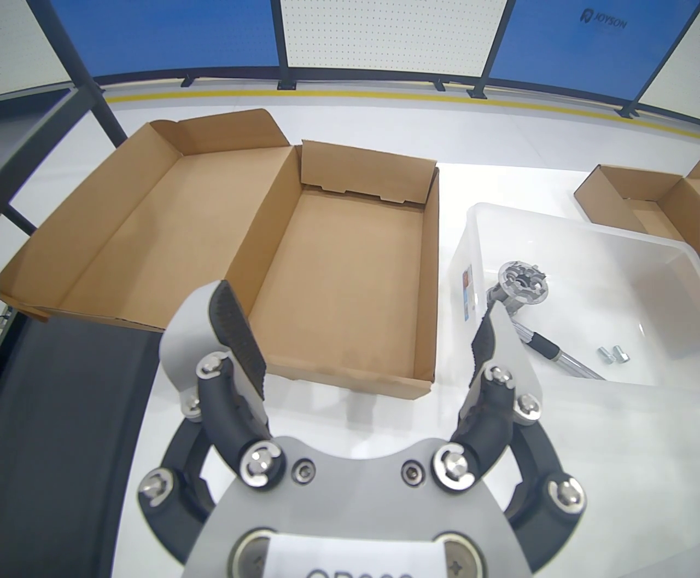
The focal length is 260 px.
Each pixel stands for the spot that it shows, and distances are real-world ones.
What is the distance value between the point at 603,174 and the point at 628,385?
0.369 m

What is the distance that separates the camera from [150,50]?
1371 mm

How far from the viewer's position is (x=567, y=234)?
30.2 cm

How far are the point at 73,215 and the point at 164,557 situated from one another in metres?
0.377

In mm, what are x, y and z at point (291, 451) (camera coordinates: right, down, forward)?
(-15, 41, 65)

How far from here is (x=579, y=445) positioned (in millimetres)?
258

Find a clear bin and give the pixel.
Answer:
(575, 224)

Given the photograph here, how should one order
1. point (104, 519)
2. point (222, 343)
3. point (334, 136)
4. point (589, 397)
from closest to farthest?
point (222, 343), point (104, 519), point (589, 397), point (334, 136)

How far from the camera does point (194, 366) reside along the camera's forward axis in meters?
0.086

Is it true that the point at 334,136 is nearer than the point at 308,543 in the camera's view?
No

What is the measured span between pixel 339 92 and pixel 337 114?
27.4cm

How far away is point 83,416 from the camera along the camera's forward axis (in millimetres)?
251

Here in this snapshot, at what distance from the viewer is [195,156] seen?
1.333 feet

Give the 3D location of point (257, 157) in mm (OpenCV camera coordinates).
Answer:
(-131, -193, 372)

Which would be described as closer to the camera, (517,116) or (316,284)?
(316,284)

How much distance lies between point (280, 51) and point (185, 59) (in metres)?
0.574

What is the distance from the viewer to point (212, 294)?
97 mm

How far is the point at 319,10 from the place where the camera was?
1.334 metres

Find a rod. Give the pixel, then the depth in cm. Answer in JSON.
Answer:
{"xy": [563, 356], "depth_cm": 29.6}

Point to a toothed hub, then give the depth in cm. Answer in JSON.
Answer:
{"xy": [521, 281], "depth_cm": 30.1}
